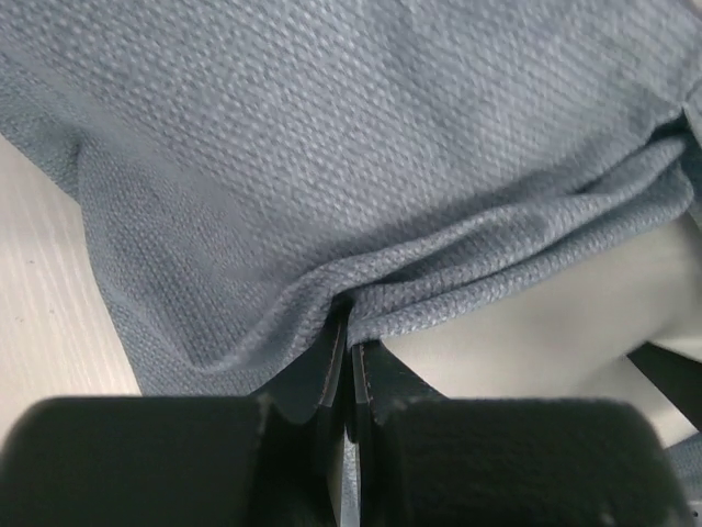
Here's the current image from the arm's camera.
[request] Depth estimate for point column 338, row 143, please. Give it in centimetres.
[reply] 18.1 cm
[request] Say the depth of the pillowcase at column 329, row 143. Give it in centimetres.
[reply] 18.1 cm
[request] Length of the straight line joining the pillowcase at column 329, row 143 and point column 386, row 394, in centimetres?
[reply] 12.8 cm
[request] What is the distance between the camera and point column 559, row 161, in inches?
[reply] 8.1 in
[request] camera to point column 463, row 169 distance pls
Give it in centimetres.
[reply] 19.3 cm
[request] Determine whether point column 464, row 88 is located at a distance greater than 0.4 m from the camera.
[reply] no
